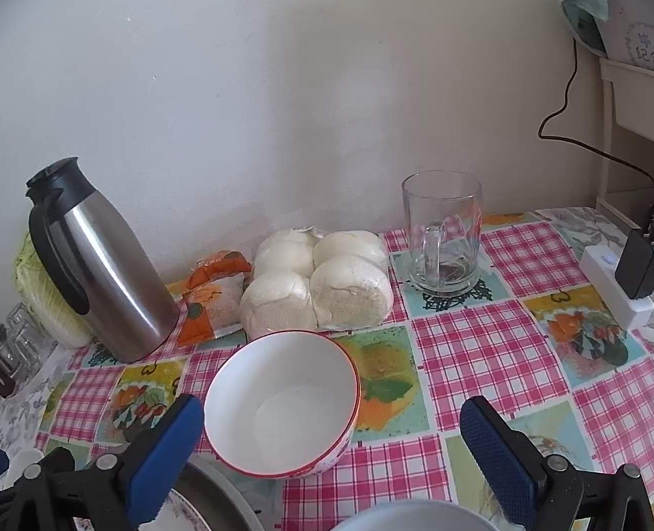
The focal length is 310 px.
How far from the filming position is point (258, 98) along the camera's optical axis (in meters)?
0.371

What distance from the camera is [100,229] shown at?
28.6 centimetres

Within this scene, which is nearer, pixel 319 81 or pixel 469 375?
pixel 469 375

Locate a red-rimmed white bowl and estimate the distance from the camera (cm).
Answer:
(284, 404), 23.9 cm

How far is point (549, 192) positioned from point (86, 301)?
27.37 inches

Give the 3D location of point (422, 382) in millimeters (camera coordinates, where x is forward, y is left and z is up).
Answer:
(235, -79, -95)

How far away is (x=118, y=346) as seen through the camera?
33.2cm

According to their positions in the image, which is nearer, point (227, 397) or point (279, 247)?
point (227, 397)

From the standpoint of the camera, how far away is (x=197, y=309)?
0.324 metres

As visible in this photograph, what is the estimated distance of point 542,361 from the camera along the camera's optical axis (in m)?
0.214

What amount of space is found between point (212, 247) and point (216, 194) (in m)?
0.097

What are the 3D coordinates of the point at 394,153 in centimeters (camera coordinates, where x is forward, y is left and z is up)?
(42.5, -9.7, 16.5)

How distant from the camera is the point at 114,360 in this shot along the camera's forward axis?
1.169 feet

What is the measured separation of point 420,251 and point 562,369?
18.2cm

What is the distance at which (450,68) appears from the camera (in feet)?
1.138

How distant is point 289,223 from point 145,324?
10.31 inches

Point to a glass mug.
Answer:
(442, 238)

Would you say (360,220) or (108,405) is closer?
(108,405)

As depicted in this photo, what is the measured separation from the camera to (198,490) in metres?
0.144
